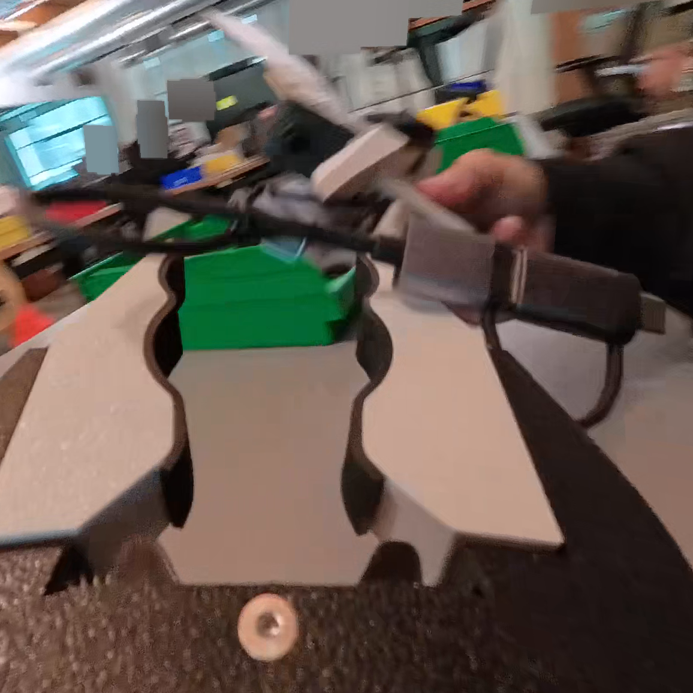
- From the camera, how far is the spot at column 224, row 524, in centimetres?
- 26.7 centimetres
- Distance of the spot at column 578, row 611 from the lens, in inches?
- 2.5 inches
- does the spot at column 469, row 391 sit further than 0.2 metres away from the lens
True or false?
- false
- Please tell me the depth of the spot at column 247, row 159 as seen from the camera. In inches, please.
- 139.8 inches
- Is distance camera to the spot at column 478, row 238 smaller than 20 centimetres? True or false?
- true
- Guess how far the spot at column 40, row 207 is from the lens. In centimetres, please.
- 12.0 centimetres
